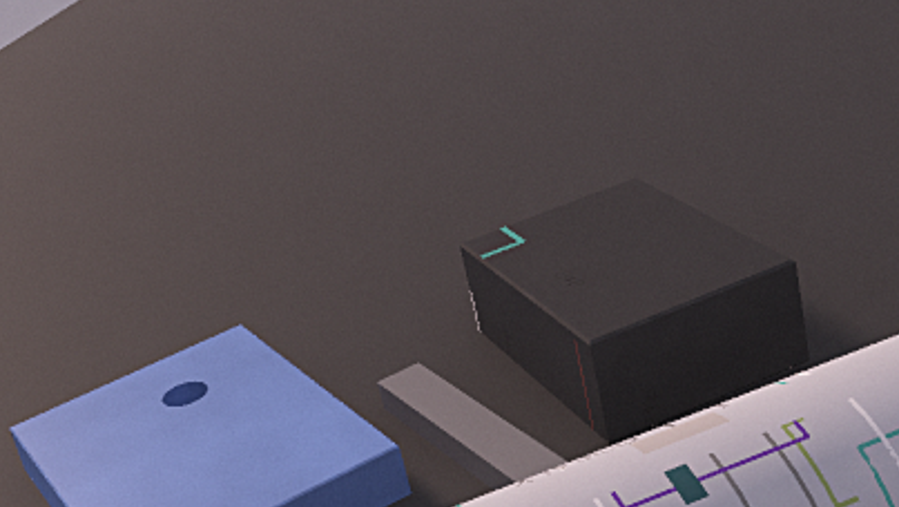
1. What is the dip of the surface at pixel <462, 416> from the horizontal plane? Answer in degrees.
0 deg
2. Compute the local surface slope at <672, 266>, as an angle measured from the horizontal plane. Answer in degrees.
0 deg
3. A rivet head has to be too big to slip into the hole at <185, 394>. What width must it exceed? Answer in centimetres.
1.3 centimetres
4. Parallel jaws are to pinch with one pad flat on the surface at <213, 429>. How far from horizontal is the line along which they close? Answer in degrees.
90 deg
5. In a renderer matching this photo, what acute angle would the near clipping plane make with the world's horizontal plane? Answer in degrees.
66 deg
